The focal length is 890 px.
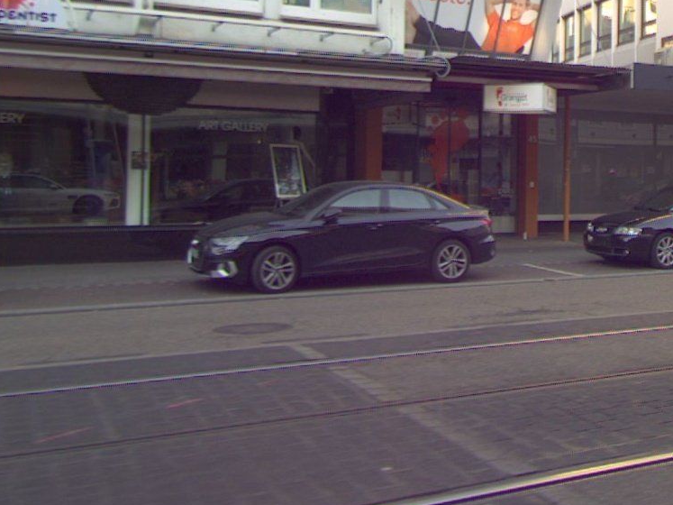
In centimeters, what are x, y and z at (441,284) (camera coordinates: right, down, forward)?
(145, 43, 1230)

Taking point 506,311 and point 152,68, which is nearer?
point 506,311

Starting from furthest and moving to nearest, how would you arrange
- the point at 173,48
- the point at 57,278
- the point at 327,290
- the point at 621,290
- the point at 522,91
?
the point at 522,91
the point at 173,48
the point at 57,278
the point at 327,290
the point at 621,290

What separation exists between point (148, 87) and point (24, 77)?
1798 mm

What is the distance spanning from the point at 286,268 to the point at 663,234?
664cm

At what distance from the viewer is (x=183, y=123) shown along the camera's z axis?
2742cm

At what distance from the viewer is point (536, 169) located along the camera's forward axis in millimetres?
21553

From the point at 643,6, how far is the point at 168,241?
20949mm

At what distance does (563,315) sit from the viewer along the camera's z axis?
8636 mm

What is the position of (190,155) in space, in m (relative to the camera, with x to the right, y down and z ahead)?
(-5.15, -3.43, 33.61)

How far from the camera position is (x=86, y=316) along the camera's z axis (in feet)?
33.4

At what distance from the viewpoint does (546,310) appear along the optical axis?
31.3ft

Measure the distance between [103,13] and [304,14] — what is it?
3.47 metres

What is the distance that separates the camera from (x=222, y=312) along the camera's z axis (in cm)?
1025

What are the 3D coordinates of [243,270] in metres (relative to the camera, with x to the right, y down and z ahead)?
(-1.17, 0.21, 12.21)

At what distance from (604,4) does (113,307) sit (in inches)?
1078

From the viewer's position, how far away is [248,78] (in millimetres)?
16070

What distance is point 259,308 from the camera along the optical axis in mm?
10242

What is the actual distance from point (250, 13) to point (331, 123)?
12.2 ft

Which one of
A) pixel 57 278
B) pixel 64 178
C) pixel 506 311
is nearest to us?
pixel 506 311

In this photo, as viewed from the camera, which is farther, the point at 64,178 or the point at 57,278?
the point at 64,178

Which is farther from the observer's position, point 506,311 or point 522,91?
point 522,91

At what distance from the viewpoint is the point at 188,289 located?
12.1 m
